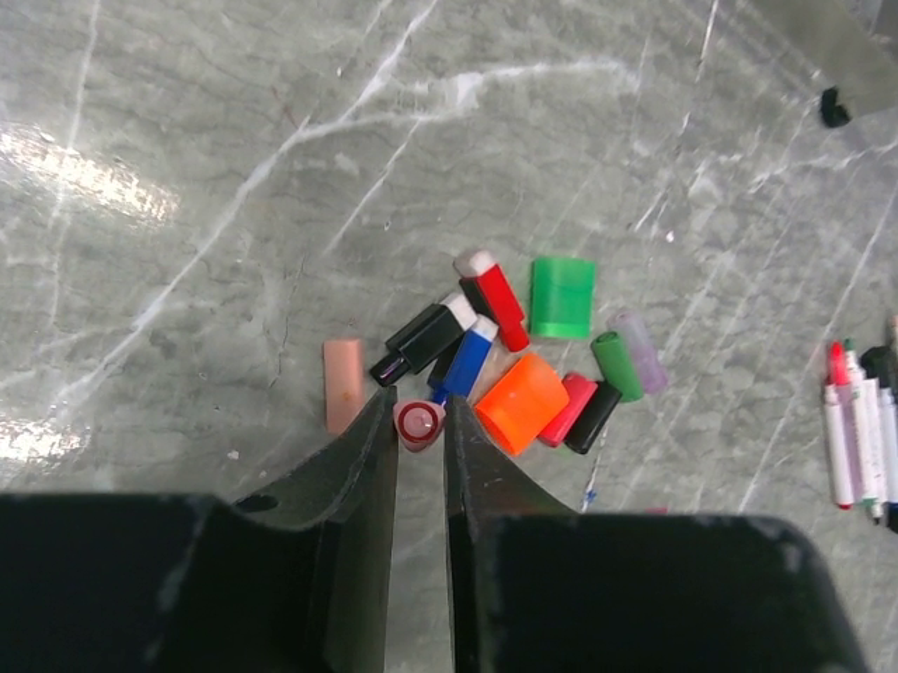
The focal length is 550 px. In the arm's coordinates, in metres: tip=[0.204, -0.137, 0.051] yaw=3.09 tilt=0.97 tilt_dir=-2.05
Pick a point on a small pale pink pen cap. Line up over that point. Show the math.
Small pale pink pen cap: at (344, 358)
Going straight down, the gripper lands at: (368, 389)
Offset right in the image ≈ -0.010 m
Offset up in the image ≈ 0.011 m
Image right, in the arm's axes = (cos(yaw), sin(yaw)) = (cos(3.09), sin(3.09)) = (-0.999, 0.052)
Image up, in the arm's axes = (-sin(yaw), cos(yaw)) = (-0.052, -0.999)
Move = offset right * image right + offset up * image up = -0.010 * (-0.999, 0.052) + 0.011 * (-0.052, -0.999) = (0.009, -0.012) m
Goal = tip + move = (0.204, -0.137) + (0.009, -0.012) = (0.213, -0.149) m
Distance to move = sqrt(0.009^2 + (-0.012)^2) = 0.015 m
Lined up to begin with (within 0.02 m)? 0.015 < 0.02, so yes
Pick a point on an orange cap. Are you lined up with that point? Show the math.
Orange cap: at (528, 396)
Going straight down, the gripper lands at: (368, 389)
Offset right in the image ≈ 0.059 m
Offset up in the image ≈ -0.004 m
Image right, in the arm's axes = (cos(yaw), sin(yaw)) = (cos(3.09), sin(3.09)) = (-0.999, 0.052)
Image up, in the arm's axes = (-sin(yaw), cos(yaw)) = (-0.052, -0.999)
Move = offset right * image right + offset up * image up = 0.059 * (-0.999, 0.052) + (-0.004) * (-0.052, -0.999) = (-0.059, 0.007) m
Goal = tip + move = (0.204, -0.137) + (-0.059, 0.007) = (0.145, -0.130) m
Distance to move = sqrt((-0.059)^2 + 0.007^2) = 0.059 m
Lined up (within 0.02 m)? 0.059 >= 0.02, so no
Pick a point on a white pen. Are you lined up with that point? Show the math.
White pen: at (839, 473)
Going straight down, the gripper lands at: (368, 389)
Offset right in the image ≈ 0.305 m
Offset up in the image ≈ -0.066 m
Image right, in the arm's axes = (cos(yaw), sin(yaw)) = (cos(3.09), sin(3.09)) = (-0.999, 0.052)
Image up, in the arm's axes = (-sin(yaw), cos(yaw)) = (-0.052, -0.999)
Move = offset right * image right + offset up * image up = 0.305 * (-0.999, 0.052) + (-0.066) * (-0.052, -0.999) = (-0.301, 0.082) m
Goal = tip + move = (0.204, -0.137) + (-0.301, 0.082) = (-0.097, -0.055) m
Distance to move = sqrt((-0.301)^2 + 0.082^2) = 0.312 m
Lined up (within 0.02 m)? 0.312 >= 0.02, so no
